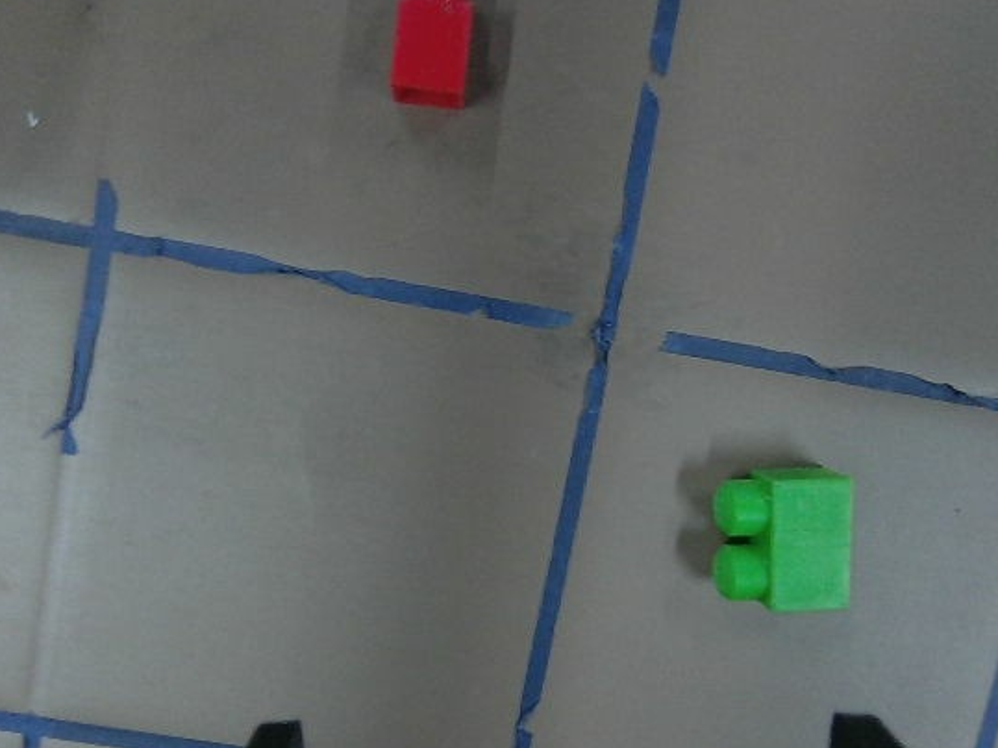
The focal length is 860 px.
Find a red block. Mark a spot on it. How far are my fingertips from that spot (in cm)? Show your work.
Where the fingertips would meet: pixel (561, 737), depth: about 16.0 cm
Red block: pixel (430, 62), depth: about 36.1 cm
Forward = object depth - fingertip depth = 36.1 - 16.0 = 20.1 cm
Right of the fingertips: about -4.0 cm
Down from the fingertips: about -21.1 cm
Distance = sqrt(forward^2 + right^2 + down^2) = sqrt(20.1^2 + (-4.0)^2 + (-21.1)^2) = 29.4 cm
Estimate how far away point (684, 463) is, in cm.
42.1
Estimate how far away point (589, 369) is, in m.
0.41
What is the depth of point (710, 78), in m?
0.40
